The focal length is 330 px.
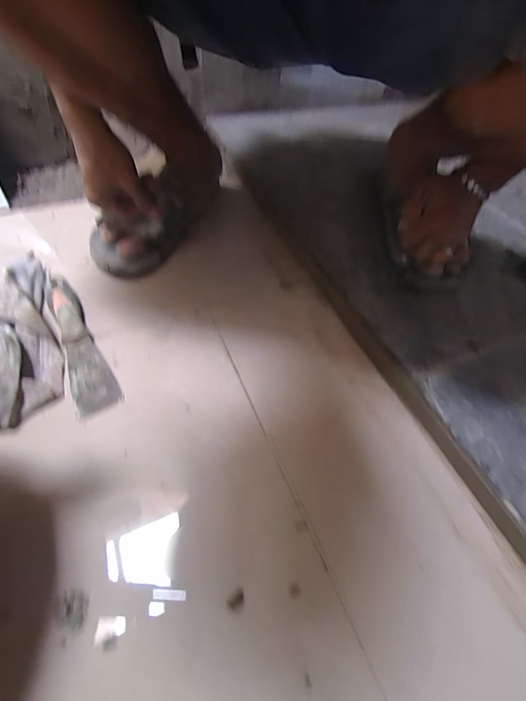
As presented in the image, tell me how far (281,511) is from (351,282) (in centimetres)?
30.0

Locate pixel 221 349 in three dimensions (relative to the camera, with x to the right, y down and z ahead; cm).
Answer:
(-5.0, -0.1, 39.1)

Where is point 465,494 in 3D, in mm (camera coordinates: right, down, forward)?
(196, 139, 315)

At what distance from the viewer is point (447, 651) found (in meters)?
0.252

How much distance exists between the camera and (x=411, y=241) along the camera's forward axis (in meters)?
0.435

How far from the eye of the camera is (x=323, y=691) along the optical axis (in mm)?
232

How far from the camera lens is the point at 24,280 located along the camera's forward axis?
1.310ft

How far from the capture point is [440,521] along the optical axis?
0.301 metres

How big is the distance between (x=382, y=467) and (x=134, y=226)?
436 mm

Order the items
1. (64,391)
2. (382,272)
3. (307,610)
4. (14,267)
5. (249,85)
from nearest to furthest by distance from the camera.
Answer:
1. (307,610)
2. (64,391)
3. (14,267)
4. (382,272)
5. (249,85)

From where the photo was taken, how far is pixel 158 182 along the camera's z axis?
46.2cm

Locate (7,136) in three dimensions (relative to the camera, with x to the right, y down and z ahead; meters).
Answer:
(-0.438, -0.368, 0.560)

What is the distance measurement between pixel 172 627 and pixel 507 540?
11.64 inches

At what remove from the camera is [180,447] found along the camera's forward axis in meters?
0.325

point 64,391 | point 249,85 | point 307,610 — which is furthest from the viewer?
point 249,85

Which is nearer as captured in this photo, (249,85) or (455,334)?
(455,334)

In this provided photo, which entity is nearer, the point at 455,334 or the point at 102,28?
the point at 102,28

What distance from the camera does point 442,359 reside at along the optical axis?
1.247 ft

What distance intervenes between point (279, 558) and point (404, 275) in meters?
0.374

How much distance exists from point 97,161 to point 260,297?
25.4 cm

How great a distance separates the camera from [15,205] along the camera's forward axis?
1.925 feet

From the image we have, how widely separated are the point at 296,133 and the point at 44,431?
72.3cm

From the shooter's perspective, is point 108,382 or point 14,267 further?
point 14,267
